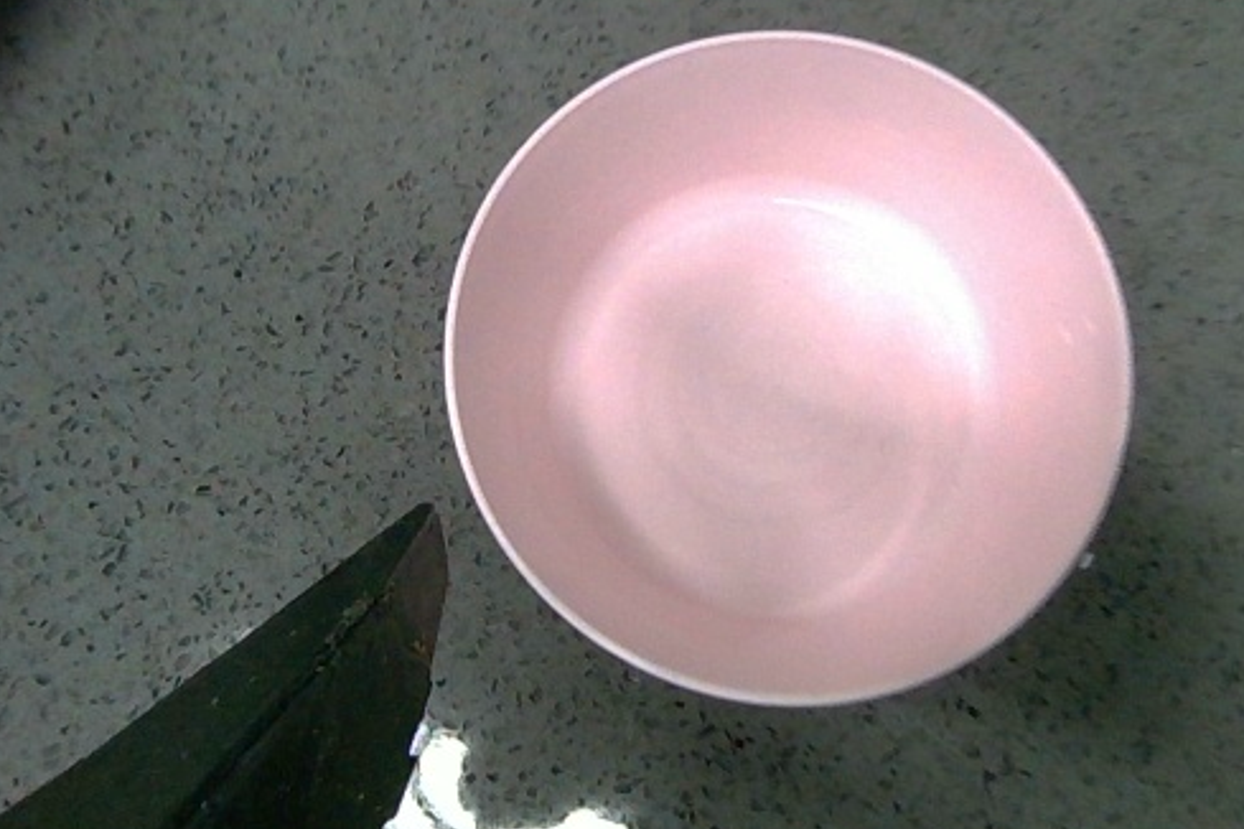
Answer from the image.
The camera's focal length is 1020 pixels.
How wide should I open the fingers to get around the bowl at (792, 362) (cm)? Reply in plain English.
Width-wise, the bowl at (792, 362) comes in at 11.9 cm.
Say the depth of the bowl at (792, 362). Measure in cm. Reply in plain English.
The camera depth at the bowl at (792, 362) is 22.0 cm.
